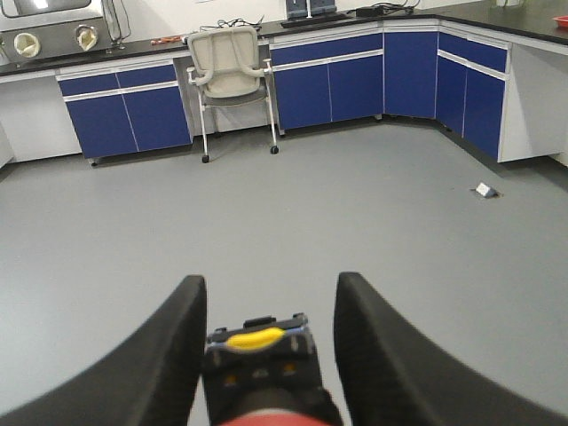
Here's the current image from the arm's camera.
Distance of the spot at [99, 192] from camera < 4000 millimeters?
Yes
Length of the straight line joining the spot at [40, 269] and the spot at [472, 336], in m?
1.893 meters
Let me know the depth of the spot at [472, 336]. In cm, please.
140.5 centimeters
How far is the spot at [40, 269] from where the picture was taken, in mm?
2121 millimeters
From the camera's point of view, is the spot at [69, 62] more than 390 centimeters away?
No
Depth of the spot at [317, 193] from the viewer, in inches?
95.4 inches
